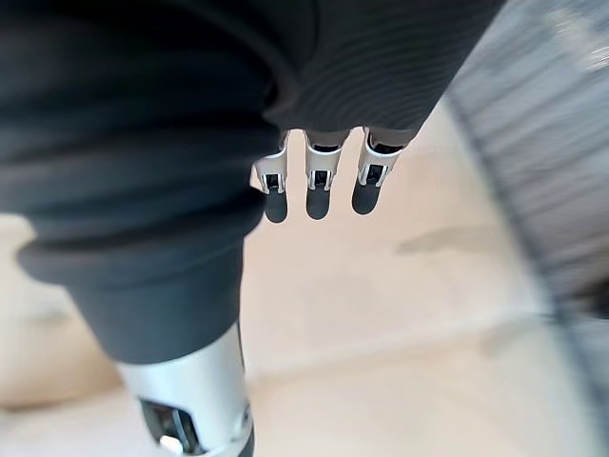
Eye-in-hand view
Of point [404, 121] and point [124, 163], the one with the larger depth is point [404, 121].
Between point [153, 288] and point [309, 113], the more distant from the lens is point [309, 113].
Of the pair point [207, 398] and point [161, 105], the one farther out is point [207, 398].
